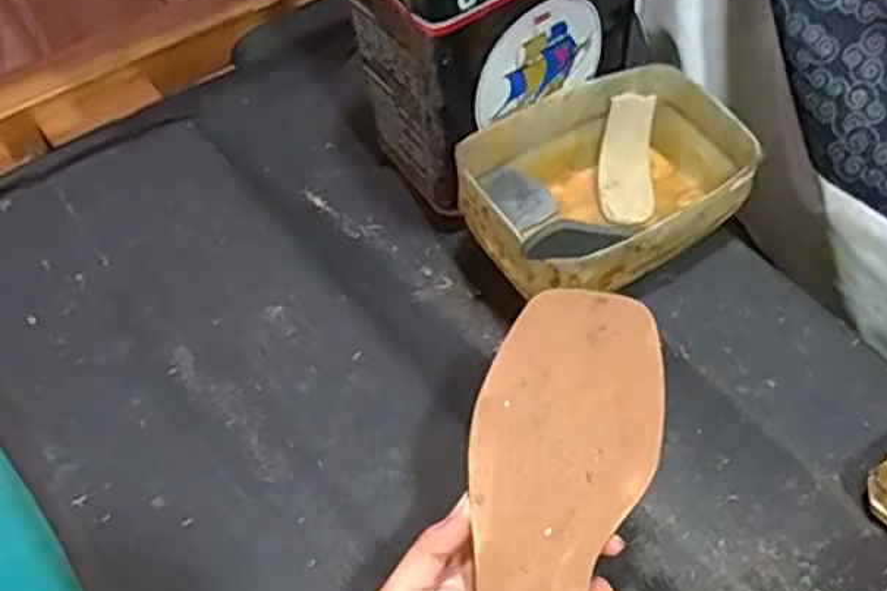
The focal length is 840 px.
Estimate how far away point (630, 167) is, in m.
0.582
